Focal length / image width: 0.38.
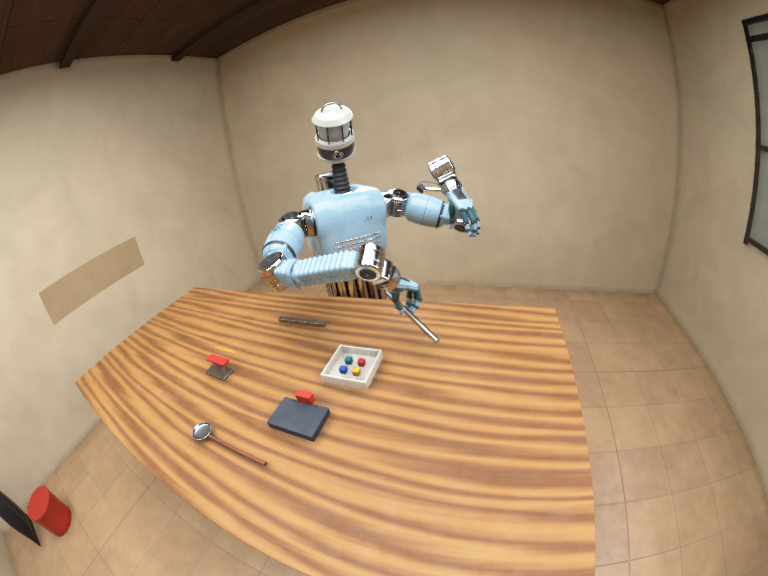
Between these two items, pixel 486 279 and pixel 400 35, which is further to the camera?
pixel 486 279

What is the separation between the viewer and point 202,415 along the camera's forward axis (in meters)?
0.650

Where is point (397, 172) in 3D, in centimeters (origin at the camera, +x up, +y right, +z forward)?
(99.3, 11.6, 240.5)

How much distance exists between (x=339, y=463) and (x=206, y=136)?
3.238m

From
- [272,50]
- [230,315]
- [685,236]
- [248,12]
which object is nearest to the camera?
[230,315]

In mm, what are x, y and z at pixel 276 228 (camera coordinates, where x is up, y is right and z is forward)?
(200, -361, 933)

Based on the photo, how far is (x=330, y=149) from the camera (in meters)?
0.930

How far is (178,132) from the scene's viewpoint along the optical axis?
2.079m

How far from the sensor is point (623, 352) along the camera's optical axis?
1.566 m

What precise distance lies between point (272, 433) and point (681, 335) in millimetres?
2831

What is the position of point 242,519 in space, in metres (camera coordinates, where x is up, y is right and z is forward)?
(-0.448, -0.274, 0.401)

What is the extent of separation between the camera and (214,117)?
2.455 metres

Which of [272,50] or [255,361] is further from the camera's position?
[272,50]

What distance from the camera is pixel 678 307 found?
1.652 metres

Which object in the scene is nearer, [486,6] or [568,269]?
[486,6]

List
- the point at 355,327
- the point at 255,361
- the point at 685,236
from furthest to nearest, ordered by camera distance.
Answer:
the point at 685,236, the point at 355,327, the point at 255,361

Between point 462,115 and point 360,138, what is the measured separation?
895 mm

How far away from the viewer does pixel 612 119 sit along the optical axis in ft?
5.178

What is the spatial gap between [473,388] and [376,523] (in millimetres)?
387

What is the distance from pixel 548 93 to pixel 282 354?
8.124 feet

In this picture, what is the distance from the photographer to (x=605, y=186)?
1.862 meters

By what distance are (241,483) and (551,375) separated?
2.529ft

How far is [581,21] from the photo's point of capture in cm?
124.8
